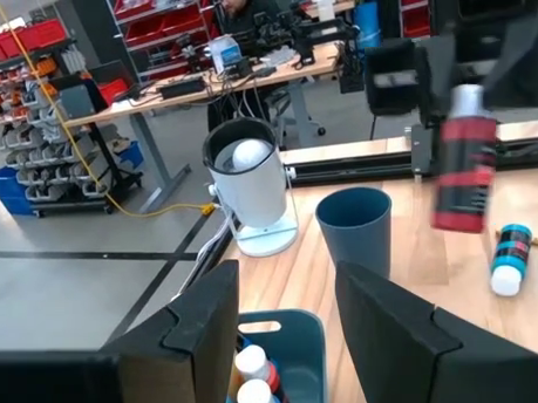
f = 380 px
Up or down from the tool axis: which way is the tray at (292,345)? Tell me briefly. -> You'd move down.
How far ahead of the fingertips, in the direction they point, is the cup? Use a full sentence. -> In the pointing direction, the distance still to close between the jaws and the cup is 13.6 inches.
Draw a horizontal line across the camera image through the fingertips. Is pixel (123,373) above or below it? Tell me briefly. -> Pixel (123,373) appears below the fingertips in the camera image.
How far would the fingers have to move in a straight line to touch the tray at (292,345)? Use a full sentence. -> From the fingertips, the distance to the tray at (292,345) comes to 12.3 inches.
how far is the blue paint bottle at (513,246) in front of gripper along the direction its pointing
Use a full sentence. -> The approach depth from the fingertips to the blue paint bottle at (513,246) is about 11.9 inches.
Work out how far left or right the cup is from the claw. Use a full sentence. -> Relative to the jaws, the side-to-side position of the cup is 4.3 inches to the right.
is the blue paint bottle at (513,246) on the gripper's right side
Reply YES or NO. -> YES
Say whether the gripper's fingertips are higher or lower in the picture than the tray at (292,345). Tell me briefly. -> The gripper's fingertips are higher in the picture.
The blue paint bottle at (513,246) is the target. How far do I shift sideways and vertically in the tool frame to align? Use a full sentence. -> The gripper should go 11.4 inches to the right and 5.1 inches down.
